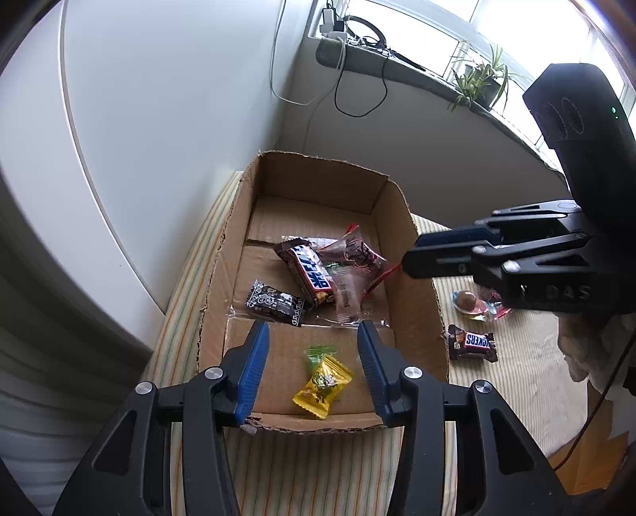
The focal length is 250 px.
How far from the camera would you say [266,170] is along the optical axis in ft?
0.917

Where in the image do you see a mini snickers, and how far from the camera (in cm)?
[472,341], 22.9 cm

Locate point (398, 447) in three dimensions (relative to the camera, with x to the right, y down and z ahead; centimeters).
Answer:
(8.4, 17.9, 17.2)

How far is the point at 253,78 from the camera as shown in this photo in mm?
257

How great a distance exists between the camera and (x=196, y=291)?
21.8 centimetres

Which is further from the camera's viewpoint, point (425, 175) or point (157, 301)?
point (425, 175)

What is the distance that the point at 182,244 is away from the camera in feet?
0.710

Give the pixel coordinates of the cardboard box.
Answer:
(413,278)

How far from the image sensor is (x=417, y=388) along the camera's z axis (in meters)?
0.065

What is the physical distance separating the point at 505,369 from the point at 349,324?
0.878ft

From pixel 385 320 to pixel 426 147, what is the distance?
23.56 inches

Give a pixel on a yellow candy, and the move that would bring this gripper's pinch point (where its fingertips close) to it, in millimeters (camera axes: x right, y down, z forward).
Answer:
(323,387), offset (10, 64, 44)

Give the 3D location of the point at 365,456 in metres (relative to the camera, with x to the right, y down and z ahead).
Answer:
(0.049, 0.175, 0.162)

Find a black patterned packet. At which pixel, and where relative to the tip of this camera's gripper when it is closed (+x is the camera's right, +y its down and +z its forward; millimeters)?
[274,303], offset (-32, 2, 81)

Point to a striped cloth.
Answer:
(517,377)

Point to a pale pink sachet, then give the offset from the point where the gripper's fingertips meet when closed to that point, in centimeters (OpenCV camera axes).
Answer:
(347, 295), offset (3.4, -0.4, 9.1)

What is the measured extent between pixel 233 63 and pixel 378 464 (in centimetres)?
41.9

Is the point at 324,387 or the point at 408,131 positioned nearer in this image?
the point at 324,387

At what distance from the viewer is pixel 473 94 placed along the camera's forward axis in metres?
0.420

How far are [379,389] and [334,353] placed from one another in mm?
131

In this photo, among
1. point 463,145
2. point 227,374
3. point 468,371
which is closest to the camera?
point 227,374

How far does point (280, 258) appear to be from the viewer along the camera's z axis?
0.830 ft

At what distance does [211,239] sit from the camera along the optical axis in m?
0.260
